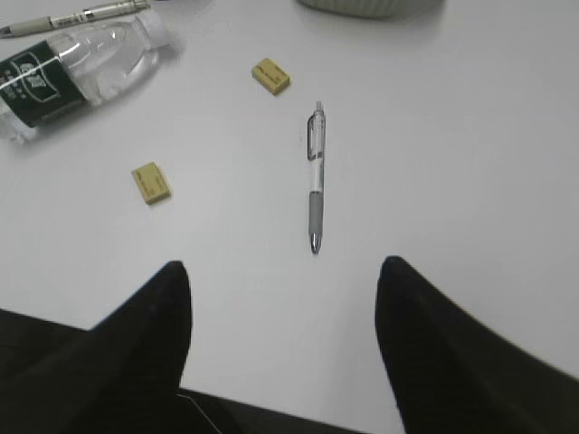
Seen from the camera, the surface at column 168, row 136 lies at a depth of 41.0 centimeters.
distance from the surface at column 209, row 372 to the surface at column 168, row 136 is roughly 20.8 centimeters
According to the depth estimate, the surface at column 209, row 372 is 35.1 centimeters from the camera.
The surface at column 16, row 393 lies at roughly 6.4 centimeters from the camera.
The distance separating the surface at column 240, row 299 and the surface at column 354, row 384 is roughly 11.2 centimeters.
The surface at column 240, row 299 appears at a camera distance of 36.8 centimeters.
